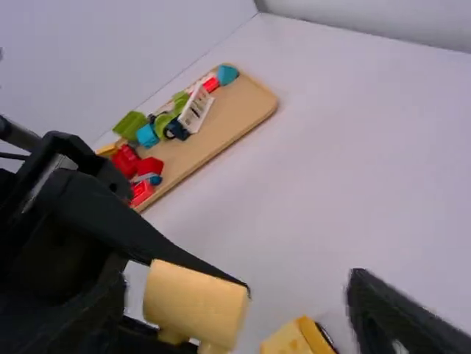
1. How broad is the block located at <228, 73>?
4.4 cm
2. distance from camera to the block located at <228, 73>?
57.8 cm
